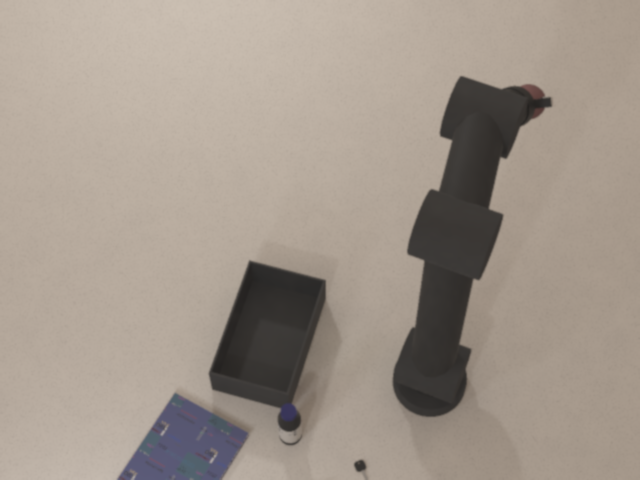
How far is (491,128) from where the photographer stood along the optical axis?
211.4cm

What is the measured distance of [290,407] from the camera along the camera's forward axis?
93.41 inches

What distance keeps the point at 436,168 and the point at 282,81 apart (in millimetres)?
403

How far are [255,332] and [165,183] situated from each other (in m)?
0.40

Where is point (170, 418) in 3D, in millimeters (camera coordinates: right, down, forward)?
(-287, 343, 2482)

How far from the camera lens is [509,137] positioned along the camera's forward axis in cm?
212.7

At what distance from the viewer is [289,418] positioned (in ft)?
7.75

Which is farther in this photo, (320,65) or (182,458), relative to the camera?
(320,65)

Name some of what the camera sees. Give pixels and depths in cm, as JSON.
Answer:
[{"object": "bin", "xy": [268, 335], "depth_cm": 257.6}]

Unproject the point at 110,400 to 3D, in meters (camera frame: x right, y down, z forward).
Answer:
(-0.408, 0.313, 2.517)

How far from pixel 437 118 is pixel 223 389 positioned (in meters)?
0.78

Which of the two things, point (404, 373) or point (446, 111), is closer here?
point (446, 111)

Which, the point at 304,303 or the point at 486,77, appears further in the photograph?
the point at 486,77

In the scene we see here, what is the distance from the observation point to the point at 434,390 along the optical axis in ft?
7.90

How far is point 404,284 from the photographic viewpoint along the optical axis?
263.1cm

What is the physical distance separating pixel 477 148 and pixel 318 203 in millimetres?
700

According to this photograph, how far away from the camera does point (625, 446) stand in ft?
8.08

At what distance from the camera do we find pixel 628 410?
8.191 ft
